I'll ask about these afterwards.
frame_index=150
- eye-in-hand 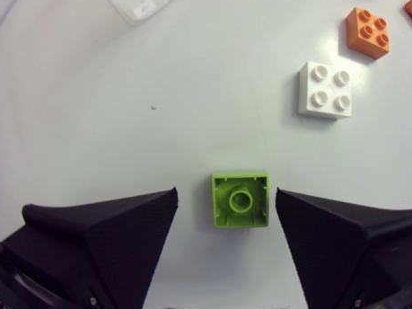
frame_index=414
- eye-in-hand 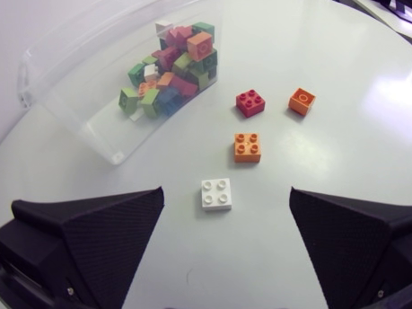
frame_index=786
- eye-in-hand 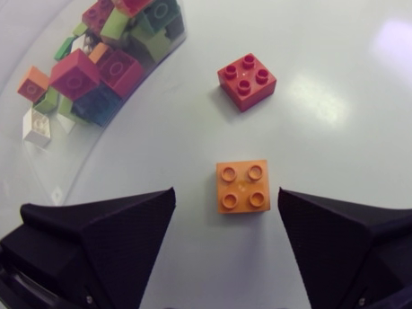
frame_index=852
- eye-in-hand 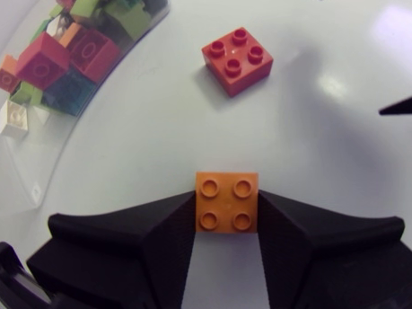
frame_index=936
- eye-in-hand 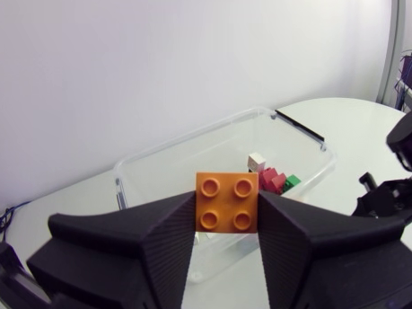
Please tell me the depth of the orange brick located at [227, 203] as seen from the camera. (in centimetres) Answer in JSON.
{"value_cm": 9.7}
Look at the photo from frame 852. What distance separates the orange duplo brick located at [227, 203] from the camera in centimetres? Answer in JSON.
{"value_cm": 9.8}
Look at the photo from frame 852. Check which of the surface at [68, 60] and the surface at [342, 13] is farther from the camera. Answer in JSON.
{"value": "surface at [342, 13]"}
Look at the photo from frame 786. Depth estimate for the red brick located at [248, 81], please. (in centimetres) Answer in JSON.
{"value_cm": 13.0}
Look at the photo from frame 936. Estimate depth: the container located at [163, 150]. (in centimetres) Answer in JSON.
{"value_cm": 31.0}
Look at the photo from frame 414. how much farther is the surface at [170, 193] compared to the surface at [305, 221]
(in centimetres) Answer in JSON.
{"value_cm": 16.8}
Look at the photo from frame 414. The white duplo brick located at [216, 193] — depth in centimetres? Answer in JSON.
{"value_cm": 21.9}
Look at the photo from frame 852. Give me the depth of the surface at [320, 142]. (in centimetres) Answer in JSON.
{"value_cm": 11.1}
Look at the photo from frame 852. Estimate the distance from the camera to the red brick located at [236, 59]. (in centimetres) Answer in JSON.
{"value_cm": 10.3}
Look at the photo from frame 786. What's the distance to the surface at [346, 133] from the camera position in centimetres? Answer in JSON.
{"value_cm": 12.9}
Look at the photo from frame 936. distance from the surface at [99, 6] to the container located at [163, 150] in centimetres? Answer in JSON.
{"value_cm": 35.9}
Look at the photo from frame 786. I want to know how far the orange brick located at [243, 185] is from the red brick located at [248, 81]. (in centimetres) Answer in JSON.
{"value_cm": 6.9}
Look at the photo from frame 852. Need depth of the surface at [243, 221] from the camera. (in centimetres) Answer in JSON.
{"value_cm": 9.5}
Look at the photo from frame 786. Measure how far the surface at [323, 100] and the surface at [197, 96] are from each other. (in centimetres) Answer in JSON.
{"value_cm": 10.2}
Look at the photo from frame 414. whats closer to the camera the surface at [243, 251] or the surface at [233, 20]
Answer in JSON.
{"value": "surface at [243, 251]"}
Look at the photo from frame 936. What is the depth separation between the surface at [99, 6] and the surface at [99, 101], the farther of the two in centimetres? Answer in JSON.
{"value_cm": 13.5}
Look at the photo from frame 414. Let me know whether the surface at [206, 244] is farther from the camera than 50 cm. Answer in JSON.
{"value": false}
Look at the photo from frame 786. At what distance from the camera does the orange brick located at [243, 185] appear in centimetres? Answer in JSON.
{"value_cm": 11.9}
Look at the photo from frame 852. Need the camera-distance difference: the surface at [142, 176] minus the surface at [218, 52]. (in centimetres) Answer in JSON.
{"value_cm": 2.2}
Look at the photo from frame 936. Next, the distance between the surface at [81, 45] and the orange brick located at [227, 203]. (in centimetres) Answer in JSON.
{"value_cm": 47.2}
